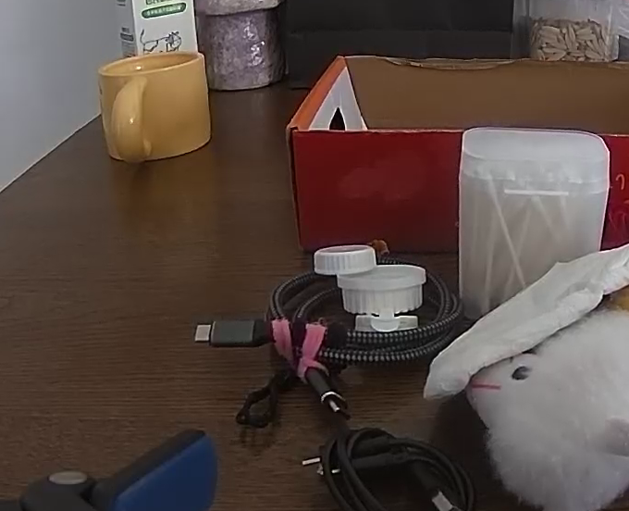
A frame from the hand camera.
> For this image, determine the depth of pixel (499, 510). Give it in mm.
212 millimetres.
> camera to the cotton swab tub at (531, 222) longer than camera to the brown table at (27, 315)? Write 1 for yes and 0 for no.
0
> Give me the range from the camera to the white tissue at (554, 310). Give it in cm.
22.1 centimetres.
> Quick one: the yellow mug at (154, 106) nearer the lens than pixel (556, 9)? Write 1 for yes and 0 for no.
1
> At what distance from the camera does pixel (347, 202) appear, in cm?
36.9 centimetres.
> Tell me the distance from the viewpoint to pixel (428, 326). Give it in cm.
28.9 centimetres.
